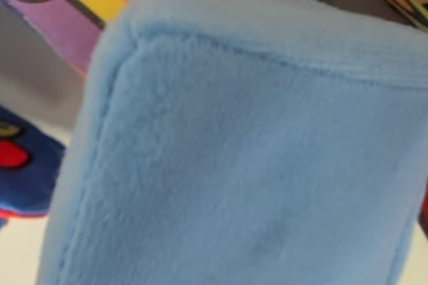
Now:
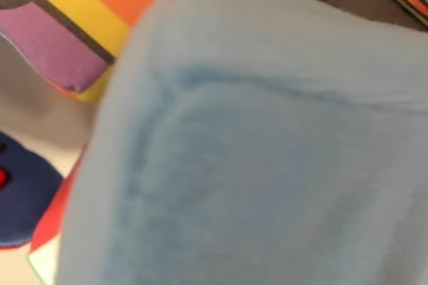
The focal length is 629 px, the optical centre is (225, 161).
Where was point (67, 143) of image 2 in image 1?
hidden
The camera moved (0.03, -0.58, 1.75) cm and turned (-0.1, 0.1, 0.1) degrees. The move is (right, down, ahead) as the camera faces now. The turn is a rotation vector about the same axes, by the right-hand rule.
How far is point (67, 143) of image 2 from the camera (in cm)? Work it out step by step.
Same point in image 1: hidden, so can't triangulate
Depth ~ 21.4 cm
